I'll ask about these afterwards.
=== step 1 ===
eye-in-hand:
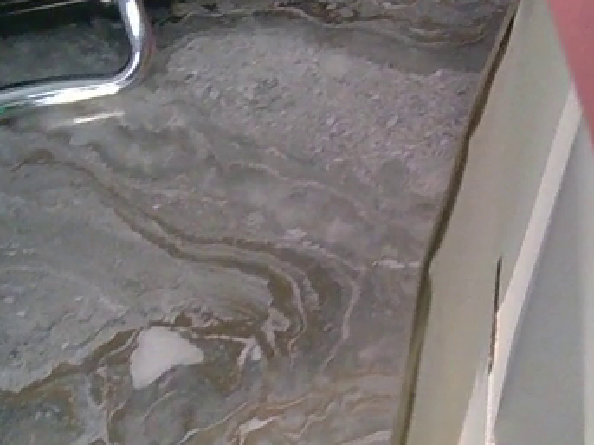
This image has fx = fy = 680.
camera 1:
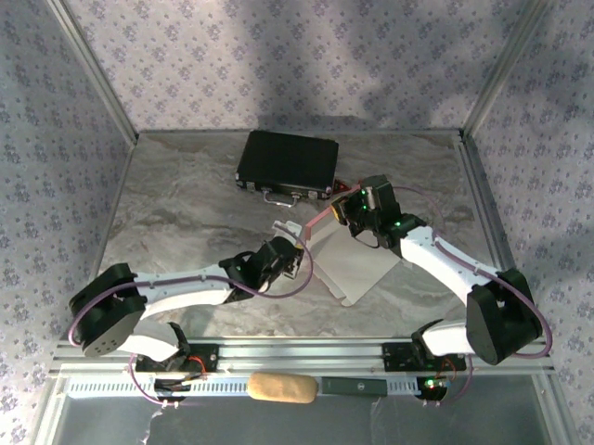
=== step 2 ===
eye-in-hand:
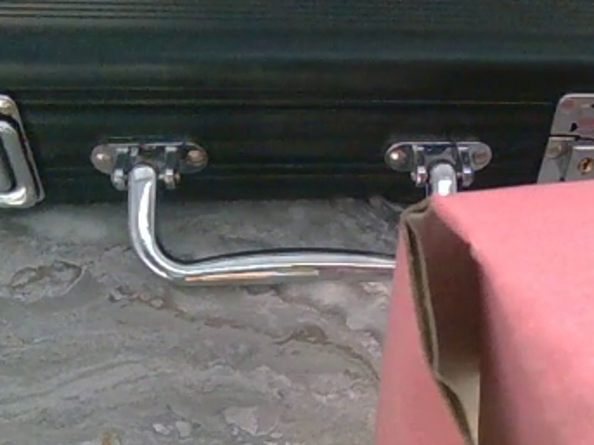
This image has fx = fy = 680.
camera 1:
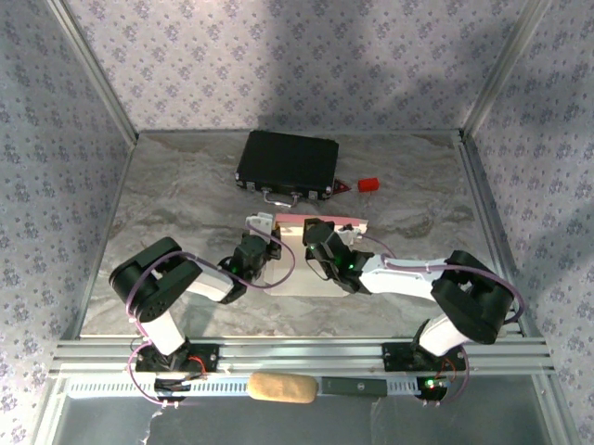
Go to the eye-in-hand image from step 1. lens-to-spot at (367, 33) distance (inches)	10.7
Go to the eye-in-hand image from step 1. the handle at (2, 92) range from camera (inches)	10.1
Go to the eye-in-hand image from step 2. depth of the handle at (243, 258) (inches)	8.6
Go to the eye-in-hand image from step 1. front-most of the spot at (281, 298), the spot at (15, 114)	spot at (281, 298)
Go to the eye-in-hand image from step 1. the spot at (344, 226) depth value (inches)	9.0
